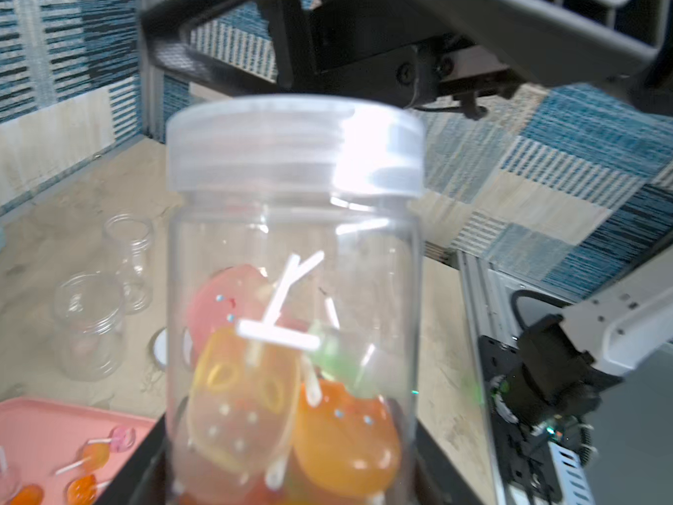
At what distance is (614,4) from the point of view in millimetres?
64

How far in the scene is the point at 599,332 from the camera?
0.39 metres

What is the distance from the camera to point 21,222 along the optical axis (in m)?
0.42

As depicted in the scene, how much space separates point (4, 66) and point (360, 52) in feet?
1.75

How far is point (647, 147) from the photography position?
56.1 centimetres

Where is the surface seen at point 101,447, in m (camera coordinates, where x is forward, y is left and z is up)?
(0.297, 0.220, -0.170)

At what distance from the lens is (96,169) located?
0.54m

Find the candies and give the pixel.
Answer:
[303, 419]

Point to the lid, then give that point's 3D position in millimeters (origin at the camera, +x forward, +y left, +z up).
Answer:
(296, 144), at (55, 7, 17)

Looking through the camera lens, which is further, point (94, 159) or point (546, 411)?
point (94, 159)

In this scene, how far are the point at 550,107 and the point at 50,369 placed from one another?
0.74 m

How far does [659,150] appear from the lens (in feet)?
1.84

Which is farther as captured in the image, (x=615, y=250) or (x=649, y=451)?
(x=615, y=250)

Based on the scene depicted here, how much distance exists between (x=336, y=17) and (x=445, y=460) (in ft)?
0.46

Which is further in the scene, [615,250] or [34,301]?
[615,250]

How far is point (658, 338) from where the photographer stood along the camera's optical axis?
0.37 metres

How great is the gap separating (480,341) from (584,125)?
0.35m

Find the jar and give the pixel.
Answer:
(290,298)

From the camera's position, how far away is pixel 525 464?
441 millimetres

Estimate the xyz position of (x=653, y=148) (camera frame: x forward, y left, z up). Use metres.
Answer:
(0.561, -0.470, 0.150)
